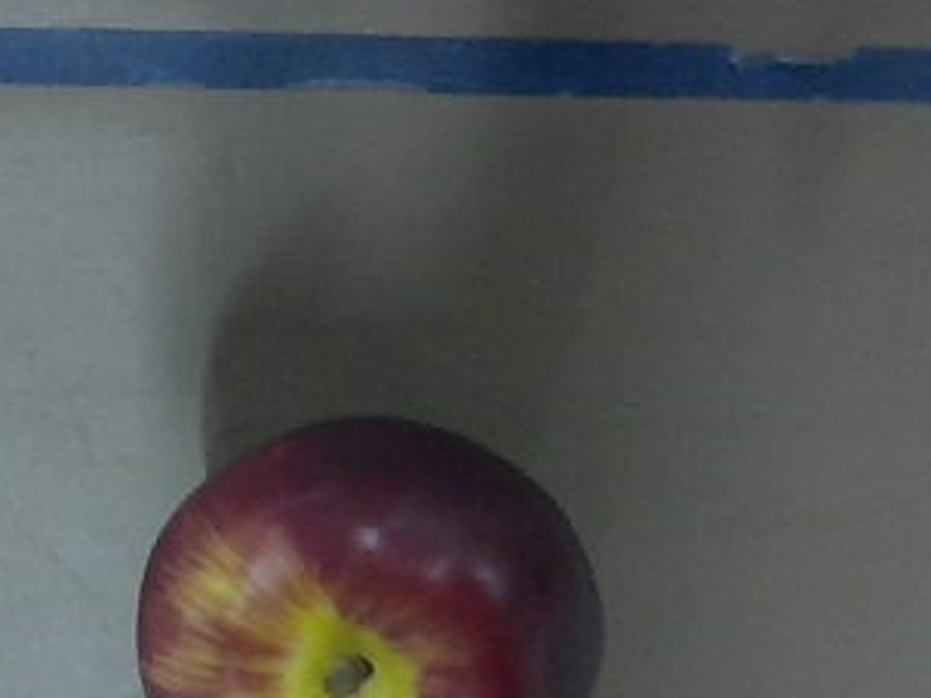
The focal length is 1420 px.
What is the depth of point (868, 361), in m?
0.279
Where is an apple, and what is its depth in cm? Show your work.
Location: (370, 604)
Edges: (139, 653), (597, 653)
Span in pixels = 597 - 139 = 458 px
Physical span ≈ 7.3 cm
Distance = focal length * physical span / span in pixels = 1420 * 7.3 / 458 = 22.6 cm
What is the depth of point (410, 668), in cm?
21.3
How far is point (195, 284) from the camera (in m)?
0.270
